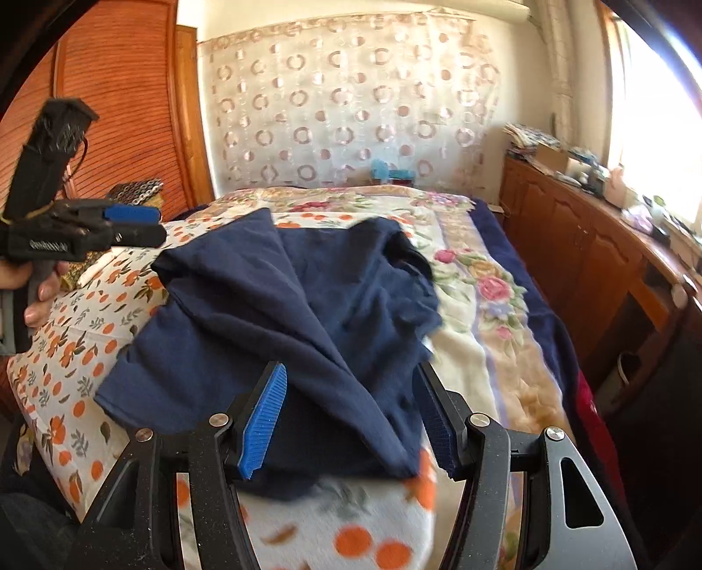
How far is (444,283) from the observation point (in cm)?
74.7

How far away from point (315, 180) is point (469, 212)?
1.437 m

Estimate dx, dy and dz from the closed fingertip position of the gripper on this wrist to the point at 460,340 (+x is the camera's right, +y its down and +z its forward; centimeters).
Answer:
(24.0, 5.6, 44.0)

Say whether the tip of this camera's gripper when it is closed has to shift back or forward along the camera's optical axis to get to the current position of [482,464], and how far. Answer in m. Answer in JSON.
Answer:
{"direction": "back", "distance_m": 0.075}

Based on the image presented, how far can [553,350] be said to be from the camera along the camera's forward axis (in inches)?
21.33

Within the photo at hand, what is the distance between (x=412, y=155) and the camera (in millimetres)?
1968

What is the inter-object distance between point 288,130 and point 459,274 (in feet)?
6.355

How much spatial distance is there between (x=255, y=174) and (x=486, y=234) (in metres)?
2.023

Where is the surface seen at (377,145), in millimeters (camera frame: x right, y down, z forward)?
(215, -1233, 1956)

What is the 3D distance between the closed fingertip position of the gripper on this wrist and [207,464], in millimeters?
85

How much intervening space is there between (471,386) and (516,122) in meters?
2.241

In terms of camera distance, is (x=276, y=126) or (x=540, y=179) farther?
(x=276, y=126)

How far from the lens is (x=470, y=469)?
6.1cm

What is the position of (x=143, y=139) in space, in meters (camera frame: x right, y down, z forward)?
(-0.965, -0.739, 0.826)

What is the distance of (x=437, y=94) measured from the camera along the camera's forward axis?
158.5 centimetres

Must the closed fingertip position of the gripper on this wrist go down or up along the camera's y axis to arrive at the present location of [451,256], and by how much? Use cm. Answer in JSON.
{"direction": "up", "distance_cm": 18.2}

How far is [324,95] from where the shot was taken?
171.6 centimetres

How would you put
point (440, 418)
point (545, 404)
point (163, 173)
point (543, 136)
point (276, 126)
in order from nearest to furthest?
point (440, 418), point (545, 404), point (163, 173), point (543, 136), point (276, 126)

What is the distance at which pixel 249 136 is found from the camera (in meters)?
1.960

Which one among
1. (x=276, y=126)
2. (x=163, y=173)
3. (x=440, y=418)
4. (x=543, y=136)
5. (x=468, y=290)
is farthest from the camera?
(x=276, y=126)

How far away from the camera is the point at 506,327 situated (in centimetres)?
61.5

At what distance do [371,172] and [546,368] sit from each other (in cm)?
202.9

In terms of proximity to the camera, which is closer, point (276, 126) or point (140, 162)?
point (140, 162)

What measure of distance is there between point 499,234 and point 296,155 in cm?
176.6

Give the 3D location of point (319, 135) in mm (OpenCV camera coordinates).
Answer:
(-262, -1329, 1946)

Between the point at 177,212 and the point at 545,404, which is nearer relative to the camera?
the point at 545,404

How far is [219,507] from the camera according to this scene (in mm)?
42
